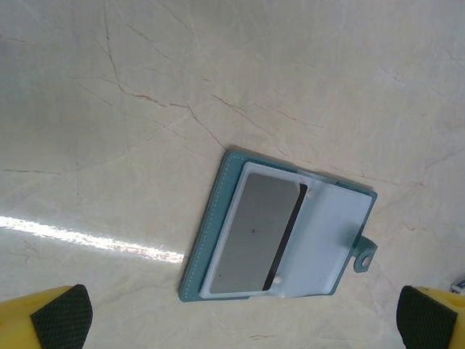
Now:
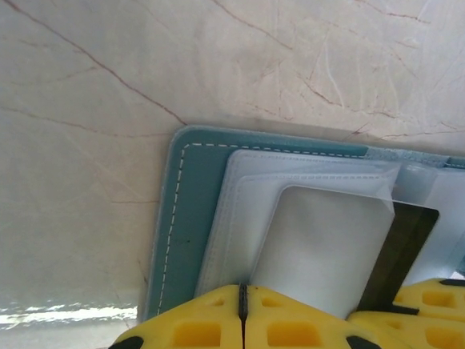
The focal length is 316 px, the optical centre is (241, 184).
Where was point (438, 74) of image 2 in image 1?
[330, 147]
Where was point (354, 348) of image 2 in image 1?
on the gripper
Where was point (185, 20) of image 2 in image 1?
[239, 124]
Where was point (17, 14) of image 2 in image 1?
[197, 122]
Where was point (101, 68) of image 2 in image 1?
[213, 137]
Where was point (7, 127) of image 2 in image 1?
[184, 153]
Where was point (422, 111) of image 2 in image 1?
[325, 162]
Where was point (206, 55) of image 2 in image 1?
[243, 135]
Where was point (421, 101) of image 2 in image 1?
[324, 157]
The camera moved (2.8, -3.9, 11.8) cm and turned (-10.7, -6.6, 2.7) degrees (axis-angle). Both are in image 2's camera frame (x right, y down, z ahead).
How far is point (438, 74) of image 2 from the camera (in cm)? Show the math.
Match in image 1: (330, 147)
Lens distortion: small
Without the rotation = (330, 147) rotated by (10.7, 6.6, -2.7) degrees = (372, 77)
Parallax in x = 372 - 438 = -66 px
Pixels from centre = 372 - 241 = 131 px
Depth = (focal length * move right - pixels from centre * move ahead) / parallax = (316 * 2.8 - 131 * 11.8) / (-66) = (884.8 - 1545.8) / (-66) = -661 / (-66) = 10.0 cm
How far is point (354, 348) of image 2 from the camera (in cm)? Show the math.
Match in image 1: it moves with the camera, so can't triangulate
Depth ~ 5.8 cm
